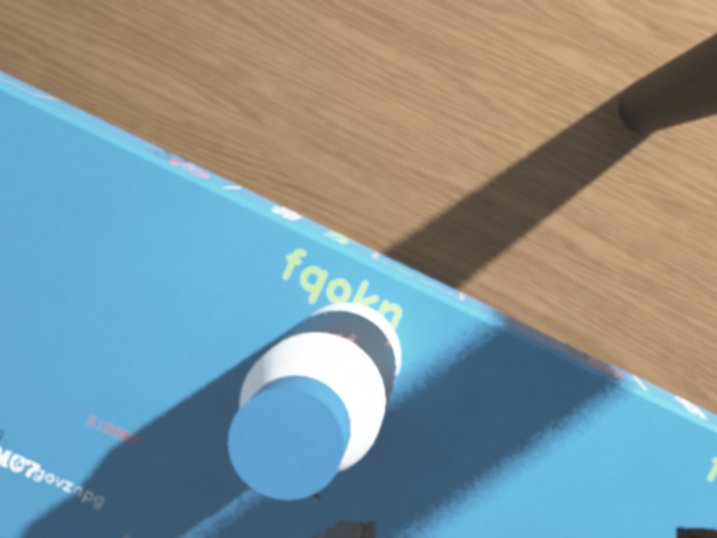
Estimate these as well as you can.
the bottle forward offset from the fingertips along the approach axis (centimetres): 1.9
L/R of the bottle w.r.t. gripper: left
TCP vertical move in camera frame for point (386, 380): up
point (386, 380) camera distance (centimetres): 22.3
